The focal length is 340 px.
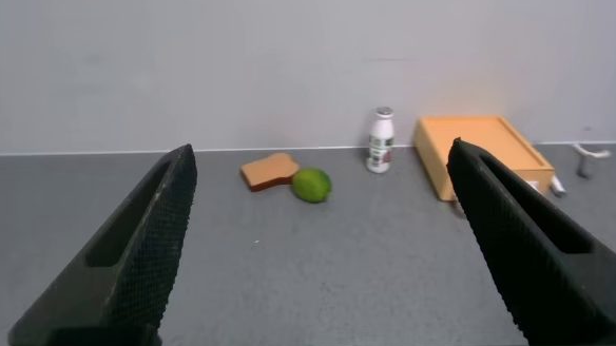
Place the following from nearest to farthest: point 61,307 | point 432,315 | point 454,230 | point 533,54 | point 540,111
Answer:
point 61,307
point 432,315
point 454,230
point 533,54
point 540,111

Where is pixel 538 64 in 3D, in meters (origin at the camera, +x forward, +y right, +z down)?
(0.733, 0.490, -0.230)

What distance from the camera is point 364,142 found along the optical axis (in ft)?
2.755

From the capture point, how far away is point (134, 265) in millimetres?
72

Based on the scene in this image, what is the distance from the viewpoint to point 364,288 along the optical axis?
1.746ft

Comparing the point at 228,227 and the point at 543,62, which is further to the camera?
the point at 543,62

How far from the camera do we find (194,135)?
820mm

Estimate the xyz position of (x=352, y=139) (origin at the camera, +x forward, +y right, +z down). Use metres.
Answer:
(0.833, 0.108, -0.081)

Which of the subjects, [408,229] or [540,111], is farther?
[540,111]

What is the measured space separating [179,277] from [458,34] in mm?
699

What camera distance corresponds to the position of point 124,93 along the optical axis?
75.3 cm

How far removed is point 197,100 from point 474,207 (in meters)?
0.748

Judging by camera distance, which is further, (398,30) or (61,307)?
(398,30)

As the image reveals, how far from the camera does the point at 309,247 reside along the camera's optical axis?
597 millimetres

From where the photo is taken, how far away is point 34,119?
0.786 metres

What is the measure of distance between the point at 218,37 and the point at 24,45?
417 mm

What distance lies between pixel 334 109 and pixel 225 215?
34.3 cm

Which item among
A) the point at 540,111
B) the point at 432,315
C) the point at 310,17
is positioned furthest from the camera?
the point at 540,111

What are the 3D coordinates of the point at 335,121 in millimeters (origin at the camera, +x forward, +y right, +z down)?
(805, 65, -121)

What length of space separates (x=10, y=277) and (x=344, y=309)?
0.551 metres

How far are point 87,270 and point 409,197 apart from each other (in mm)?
677

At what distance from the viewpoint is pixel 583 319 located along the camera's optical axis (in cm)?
6.7

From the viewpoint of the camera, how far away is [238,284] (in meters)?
0.538
